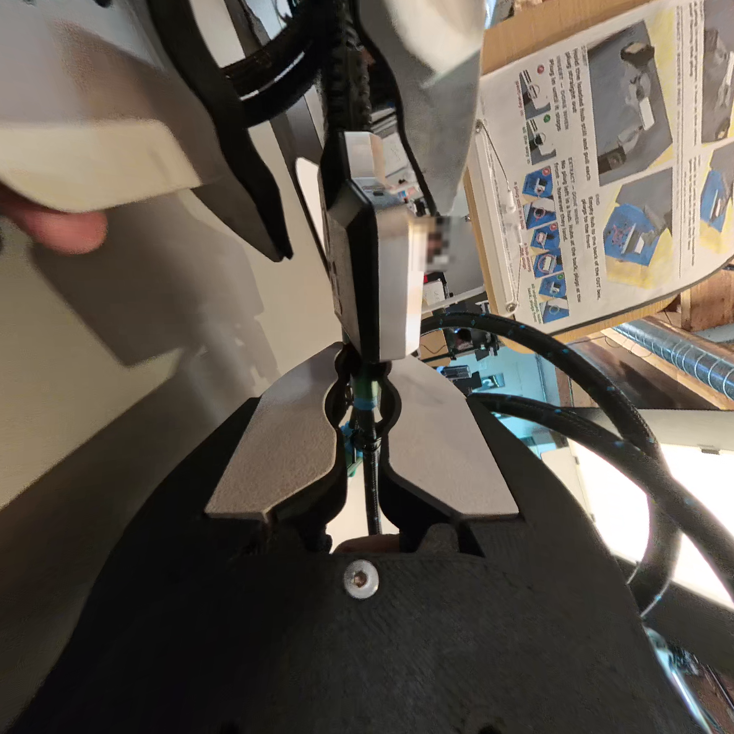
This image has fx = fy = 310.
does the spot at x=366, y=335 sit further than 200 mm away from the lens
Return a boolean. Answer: False
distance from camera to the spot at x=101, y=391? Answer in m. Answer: 0.093
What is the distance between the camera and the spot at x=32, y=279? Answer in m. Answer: 0.084
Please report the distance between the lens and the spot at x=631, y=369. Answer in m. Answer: 3.572
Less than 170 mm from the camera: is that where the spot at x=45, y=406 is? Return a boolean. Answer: True
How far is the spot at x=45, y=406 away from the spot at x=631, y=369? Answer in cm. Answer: 470.6
